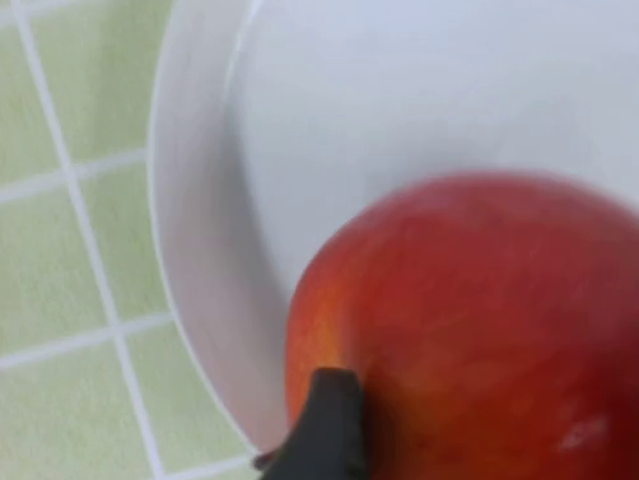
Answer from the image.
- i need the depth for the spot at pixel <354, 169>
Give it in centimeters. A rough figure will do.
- 19 cm or so.
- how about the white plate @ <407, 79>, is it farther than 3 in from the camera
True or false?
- True.
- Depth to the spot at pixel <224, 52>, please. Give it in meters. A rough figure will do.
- Roughly 0.19 m.
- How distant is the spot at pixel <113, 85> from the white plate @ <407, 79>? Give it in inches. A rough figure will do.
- It's about 3 in.
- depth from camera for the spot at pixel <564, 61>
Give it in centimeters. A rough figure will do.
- Its depth is about 19 cm.
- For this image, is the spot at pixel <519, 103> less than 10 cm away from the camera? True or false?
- False.
